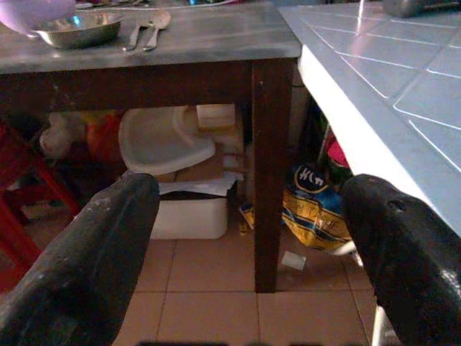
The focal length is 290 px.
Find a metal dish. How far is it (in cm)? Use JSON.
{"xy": [95, 30], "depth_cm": 42.6}
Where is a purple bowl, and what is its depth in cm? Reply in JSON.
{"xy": [19, 14], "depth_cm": 46.4}
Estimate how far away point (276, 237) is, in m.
0.701
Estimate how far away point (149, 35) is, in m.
0.462
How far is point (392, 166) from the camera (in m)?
0.176
